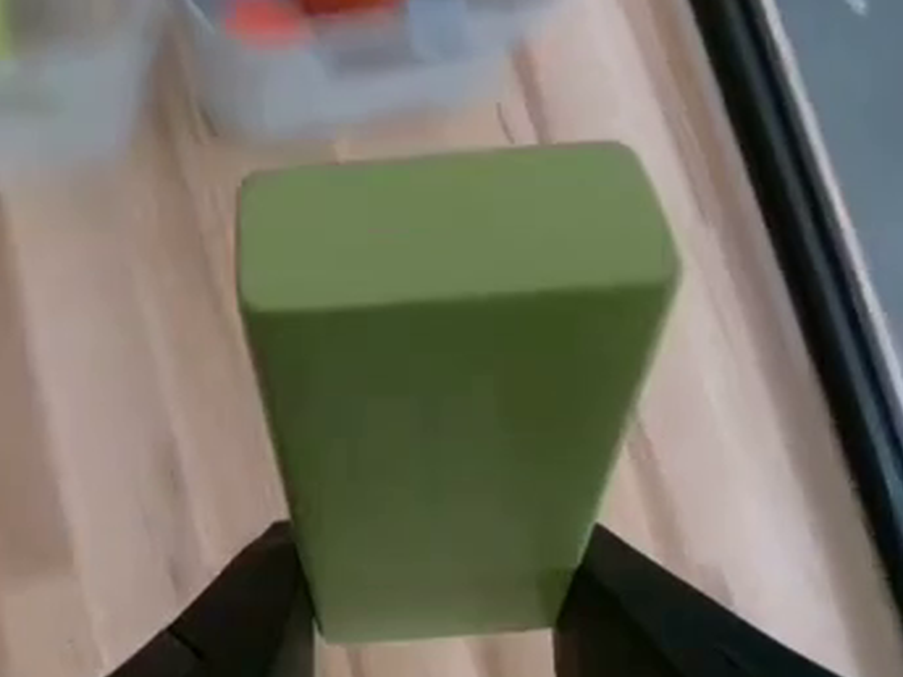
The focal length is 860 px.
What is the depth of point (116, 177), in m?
0.340
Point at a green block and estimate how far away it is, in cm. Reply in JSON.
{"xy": [458, 279], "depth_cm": 5.8}
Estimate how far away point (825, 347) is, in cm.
37.2
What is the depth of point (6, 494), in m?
0.311
